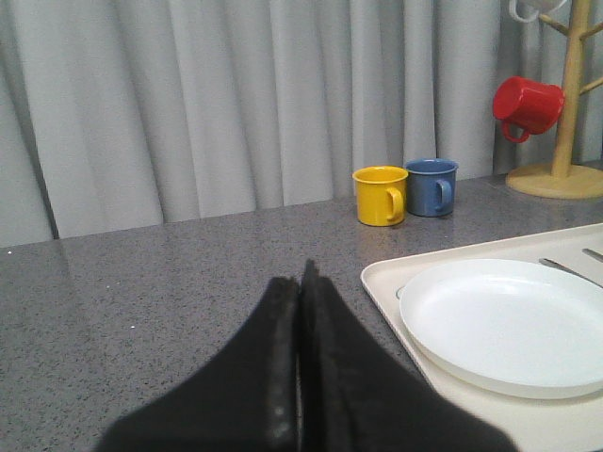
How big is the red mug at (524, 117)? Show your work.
Actual size ~ 9.8 cm
Opposite edges: (518, 142), (533, 81)
Size in the image = sqrt((533 - 518)**2 + (142 - 81)**2) = 63 px
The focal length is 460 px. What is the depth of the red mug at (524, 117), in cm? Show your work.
Depth = focal length * actual size / size in the image = 460 * 9.8 / 63 = 71.6 cm
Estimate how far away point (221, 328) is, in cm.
45.3
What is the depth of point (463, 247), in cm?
54.3
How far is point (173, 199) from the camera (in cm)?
74.0
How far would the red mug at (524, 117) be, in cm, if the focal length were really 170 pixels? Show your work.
Depth = focal length * actual size / size in the image = 170 * 9.8 / 63 = 26.4 cm
